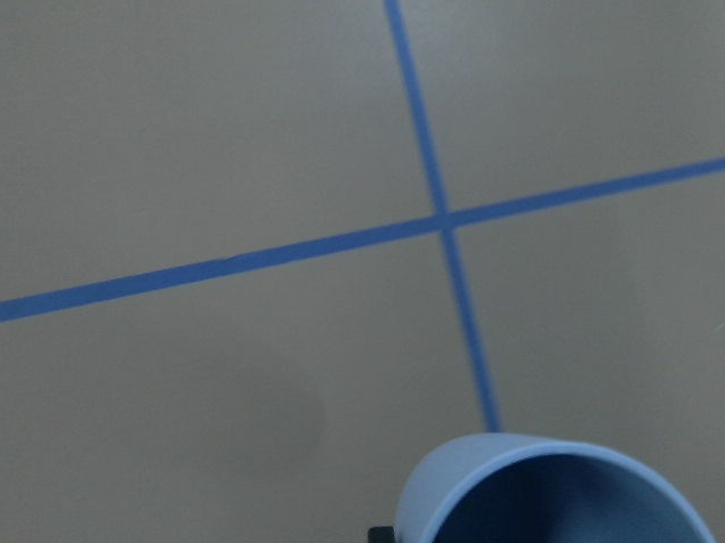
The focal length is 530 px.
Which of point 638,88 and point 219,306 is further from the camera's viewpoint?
point 638,88

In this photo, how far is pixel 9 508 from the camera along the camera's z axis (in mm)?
243

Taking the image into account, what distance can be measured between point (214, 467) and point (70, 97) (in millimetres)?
202

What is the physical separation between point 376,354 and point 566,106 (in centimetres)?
19.9

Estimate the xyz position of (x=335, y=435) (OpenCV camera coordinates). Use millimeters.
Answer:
(-15, 87, 282)

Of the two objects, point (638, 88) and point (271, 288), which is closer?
point (271, 288)

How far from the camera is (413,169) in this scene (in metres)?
0.31

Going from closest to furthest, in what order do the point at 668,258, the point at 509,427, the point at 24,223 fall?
the point at 24,223 → the point at 509,427 → the point at 668,258

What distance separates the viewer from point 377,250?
11.79 inches

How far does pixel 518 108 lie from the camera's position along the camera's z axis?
0.33 m

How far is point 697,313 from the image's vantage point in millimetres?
340

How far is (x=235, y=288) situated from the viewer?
0.917ft

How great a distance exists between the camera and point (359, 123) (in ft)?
1.01

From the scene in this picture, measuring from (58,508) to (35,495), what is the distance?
1.2 centimetres

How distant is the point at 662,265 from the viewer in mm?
338

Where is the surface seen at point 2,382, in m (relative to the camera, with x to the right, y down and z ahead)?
(-0.169, 0.052, 0.249)

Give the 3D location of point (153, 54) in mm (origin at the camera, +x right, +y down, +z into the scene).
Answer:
(-112, -117, 286)

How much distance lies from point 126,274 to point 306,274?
91 millimetres

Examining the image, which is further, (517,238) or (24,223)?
(517,238)

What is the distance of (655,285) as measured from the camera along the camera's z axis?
33.5 centimetres

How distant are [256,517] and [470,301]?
0.534 ft

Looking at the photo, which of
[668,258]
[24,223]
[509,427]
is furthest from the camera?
[668,258]

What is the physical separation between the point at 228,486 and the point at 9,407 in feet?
0.36
